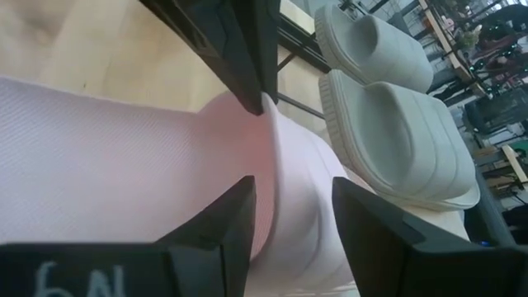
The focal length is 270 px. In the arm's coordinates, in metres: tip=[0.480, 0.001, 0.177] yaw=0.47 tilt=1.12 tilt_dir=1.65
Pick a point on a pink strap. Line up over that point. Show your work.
Pink strap: at (301, 198)
Going straight down, the gripper lands at: (289, 192)
Gap right in the image ≈ 0.006 m
Gap up in the image ≈ -0.001 m
Image right, in the arm's axes = (cos(yaw), sin(yaw)) = (cos(0.47), sin(0.47)) = (0.892, 0.453)
Image up, in the arm's axes = (-sin(yaw), cos(yaw)) = (-0.453, 0.892)
Move = gap right × image right + gap up × image up = 0.006 × (0.892, 0.453) + (-0.001) × (-0.453, 0.892) = (0.006, 0.002) m
Target = tip + move = (0.480, 0.001) + (0.006, 0.002) = (0.486, 0.003) m
Length of the move = √(0.006² + 0.002²) = 0.006 m
Lined up already (within 0.02 m)? 0.006 < 0.02, so yes
